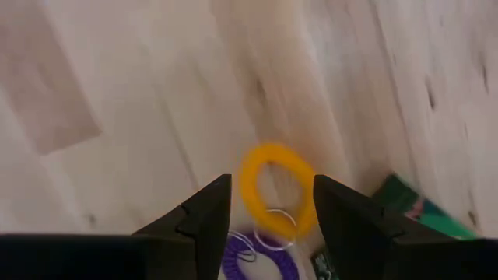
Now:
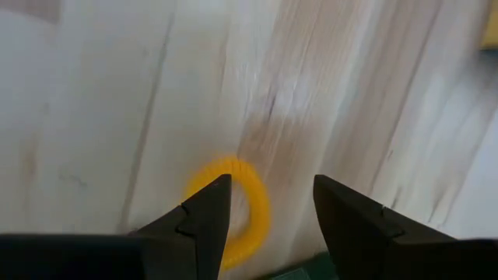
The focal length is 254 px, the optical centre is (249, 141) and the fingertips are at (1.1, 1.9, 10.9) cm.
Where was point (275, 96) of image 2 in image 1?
[259, 80]
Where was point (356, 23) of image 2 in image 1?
out of view
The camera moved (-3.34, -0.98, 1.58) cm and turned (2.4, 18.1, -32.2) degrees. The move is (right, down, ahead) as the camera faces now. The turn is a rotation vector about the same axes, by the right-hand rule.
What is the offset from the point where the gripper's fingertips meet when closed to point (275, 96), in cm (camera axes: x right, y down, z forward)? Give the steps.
Match in image 1: (259, 80)
Lens distortion: small
With the camera's turn undone = (259, 80) rotated by (-2.4, -18.1, 32.2) degrees = (211, 82)
Parallax in x = 211 − 275 = -64 px
Pixels from centre = 211 − 249 = -38 px
Depth = (focal length × move right − pixels from centre × move ahead) / parallax = (254 × (-3.34) − (-38) × 1.58) / (-64) = (-848.36 − (-60.04)) / (-64) = -788.32 / (-64) = 12.3 cm
Right of the camera = (x − centre x) × depth / focal length = (275 − 249) × 12.3 / 254 = 1.3 cm
Down from the camera = (y − centre y) × depth / focal length = (96 − 141) × 12.3 / 254 = -2.2 cm
From the fingertips = (right, down, depth) − fingertips = (1.3, -2.2, 12.3) − (1.1, 1.9, 10.9) = (0.2, -4.1, 1.4) cm
Between the fingers? no
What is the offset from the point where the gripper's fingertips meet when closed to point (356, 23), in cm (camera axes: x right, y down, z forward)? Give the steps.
Match in image 1: out of view, so can't triangulate
Depth ≈ 11.9 cm
Right of the camera = (x − centre x) × depth / focal length = (356 − 249) × 11.9 / 254 = 5.0 cm
Down from the camera = (y − centre y) × depth / focal length = (23 − 141) × 11.9 / 254 = -5.5 cm
From the fingertips = (right, down, depth) − fingertips = (5.0, -5.5, 11.9) − (1.1, 1.9, 10.9) = (3.9, -7.4, 1.0) cm
Between the fingers? no
